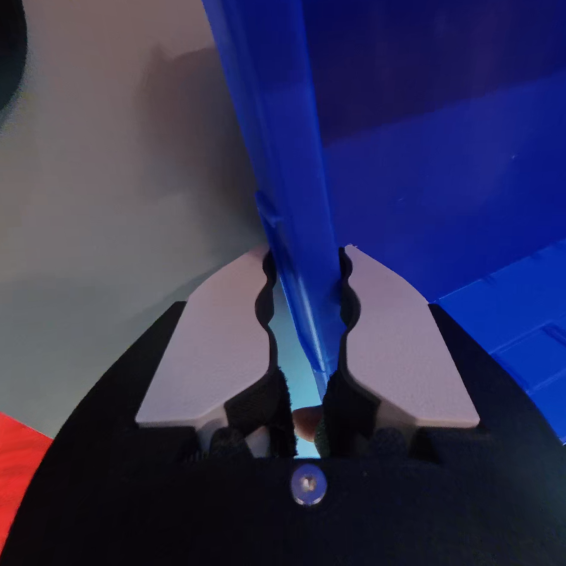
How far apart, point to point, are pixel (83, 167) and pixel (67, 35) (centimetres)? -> Looks like 3.7 cm.
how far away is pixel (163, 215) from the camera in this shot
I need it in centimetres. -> Looks like 12.8 cm.
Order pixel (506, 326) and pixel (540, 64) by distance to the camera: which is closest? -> Closer: pixel (540, 64)
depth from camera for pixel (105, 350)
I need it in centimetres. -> About 15.6 cm.
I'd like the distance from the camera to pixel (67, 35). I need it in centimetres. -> Approximately 9.1 cm.
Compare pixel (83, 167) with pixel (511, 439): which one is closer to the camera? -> Looks like pixel (511, 439).
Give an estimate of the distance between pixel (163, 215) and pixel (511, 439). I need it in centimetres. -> Around 12.9 cm, point to point.
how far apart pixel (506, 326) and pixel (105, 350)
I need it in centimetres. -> Looks like 23.0 cm.
